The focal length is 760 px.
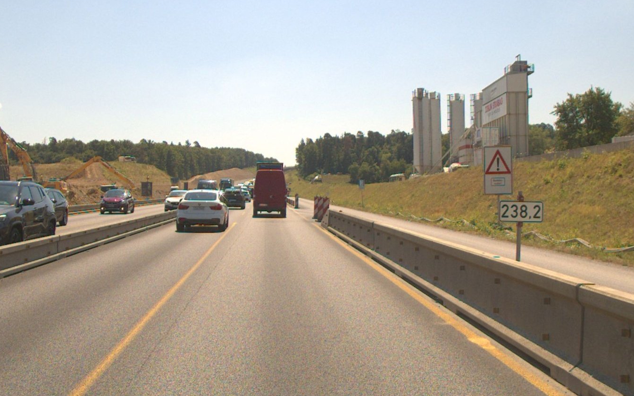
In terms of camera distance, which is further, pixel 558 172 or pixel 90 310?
pixel 558 172

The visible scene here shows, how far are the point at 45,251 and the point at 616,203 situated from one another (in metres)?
22.0

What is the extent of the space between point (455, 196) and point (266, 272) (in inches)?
1563

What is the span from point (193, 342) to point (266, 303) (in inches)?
104

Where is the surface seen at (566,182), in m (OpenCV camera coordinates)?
(11.96, -0.70, 36.93)

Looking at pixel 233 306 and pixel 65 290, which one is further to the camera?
pixel 65 290

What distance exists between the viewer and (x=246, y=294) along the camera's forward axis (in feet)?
36.9

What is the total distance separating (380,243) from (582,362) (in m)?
11.1

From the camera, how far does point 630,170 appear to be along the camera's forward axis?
3283 centimetres

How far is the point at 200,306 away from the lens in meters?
10.1

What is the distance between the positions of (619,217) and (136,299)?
21641mm

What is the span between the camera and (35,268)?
47.4 ft

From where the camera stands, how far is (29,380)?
20.0 feet

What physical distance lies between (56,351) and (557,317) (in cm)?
461

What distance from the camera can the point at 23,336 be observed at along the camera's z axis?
25.7 feet

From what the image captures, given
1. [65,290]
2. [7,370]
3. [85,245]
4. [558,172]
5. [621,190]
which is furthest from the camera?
[558,172]

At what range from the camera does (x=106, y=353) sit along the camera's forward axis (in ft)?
23.4

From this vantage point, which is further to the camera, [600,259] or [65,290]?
[600,259]

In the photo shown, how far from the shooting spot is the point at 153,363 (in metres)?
6.65

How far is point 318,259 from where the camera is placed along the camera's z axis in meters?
17.2

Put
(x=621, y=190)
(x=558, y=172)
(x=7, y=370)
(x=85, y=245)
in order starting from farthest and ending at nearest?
(x=558, y=172)
(x=621, y=190)
(x=85, y=245)
(x=7, y=370)

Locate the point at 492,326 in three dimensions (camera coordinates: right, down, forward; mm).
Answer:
(2012, 1414, 8852)

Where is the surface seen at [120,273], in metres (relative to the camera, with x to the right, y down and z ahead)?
(-3.64, 1.34, 14.03)
